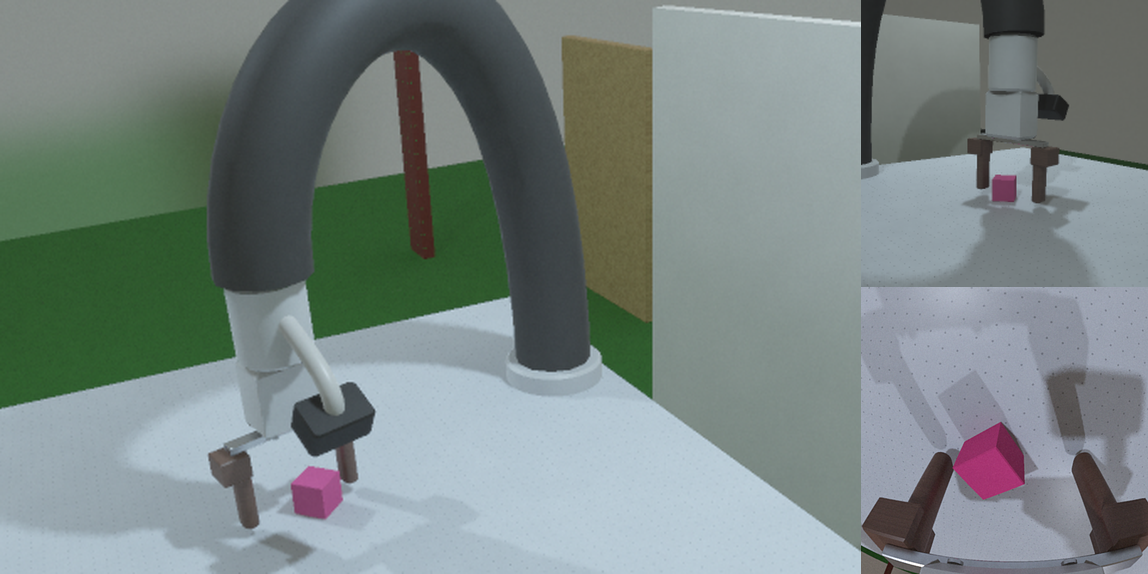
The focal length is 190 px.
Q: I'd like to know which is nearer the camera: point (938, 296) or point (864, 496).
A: In the depth comparison of point (938, 296) and point (864, 496), the closer one is point (938, 296).
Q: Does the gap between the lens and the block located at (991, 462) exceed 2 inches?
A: Yes
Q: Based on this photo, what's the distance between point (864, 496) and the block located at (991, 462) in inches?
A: The 3D distance between point (864, 496) and the block located at (991, 462) comes to 7.0 inches.
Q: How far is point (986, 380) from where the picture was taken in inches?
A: Point (986, 380) lies at roughly 3.9 inches from the camera.
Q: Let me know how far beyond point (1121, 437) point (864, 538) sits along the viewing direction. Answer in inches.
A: From the camera, point (864, 538) is more distant than point (1121, 437) by 4.9 inches.
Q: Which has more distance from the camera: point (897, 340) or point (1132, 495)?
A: Of point (1132, 495) and point (897, 340), the one farther from the camera is point (1132, 495).
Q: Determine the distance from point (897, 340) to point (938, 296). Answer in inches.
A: The vector from point (897, 340) to point (938, 296) has a length of 1.3 inches.
